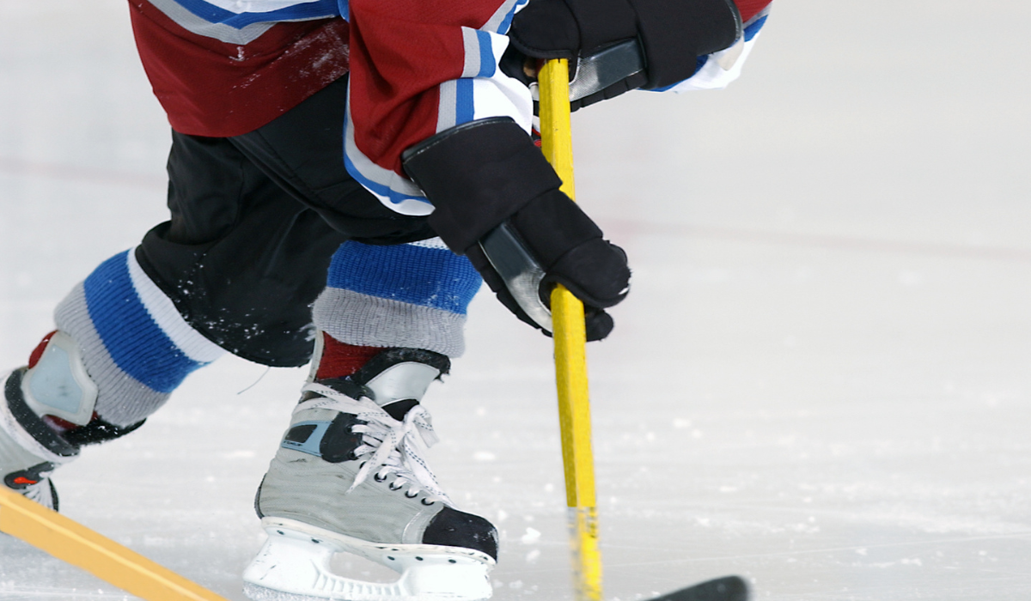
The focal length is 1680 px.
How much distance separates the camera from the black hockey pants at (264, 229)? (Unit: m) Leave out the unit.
2.349
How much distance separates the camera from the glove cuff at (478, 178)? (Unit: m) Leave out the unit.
1.788
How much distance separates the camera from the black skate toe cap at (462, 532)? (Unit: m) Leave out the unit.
2.055
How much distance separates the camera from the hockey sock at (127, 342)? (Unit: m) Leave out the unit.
2.361
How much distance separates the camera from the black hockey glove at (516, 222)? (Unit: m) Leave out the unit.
1.793
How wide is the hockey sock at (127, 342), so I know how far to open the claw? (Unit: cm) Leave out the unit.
21.4
